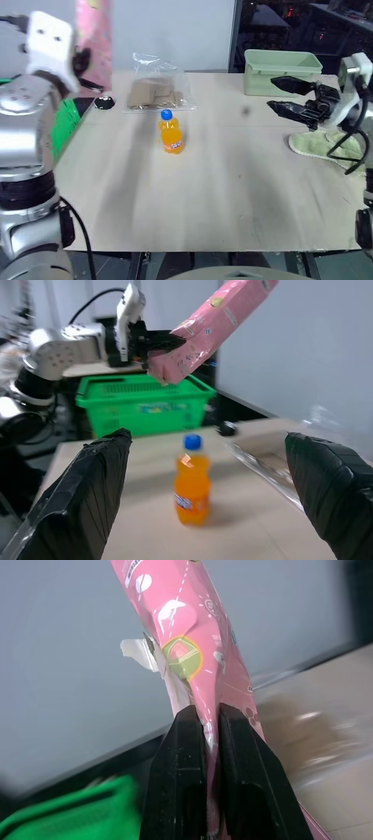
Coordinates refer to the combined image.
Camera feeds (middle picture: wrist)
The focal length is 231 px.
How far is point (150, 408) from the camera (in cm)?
68.1
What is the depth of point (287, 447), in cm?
10.1
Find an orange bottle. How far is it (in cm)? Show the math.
Pixel: (192, 481)
Edge pixels: (175, 478), (210, 481)
Apparent size = √((210 - 175)² + (481 - 478)²) = 35 px
Actual size ≈ 5.4 cm
Depth = focal length · actual size / apparent size = 231 · 5.4 / 35 = 35.6 cm
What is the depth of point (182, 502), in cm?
35.5
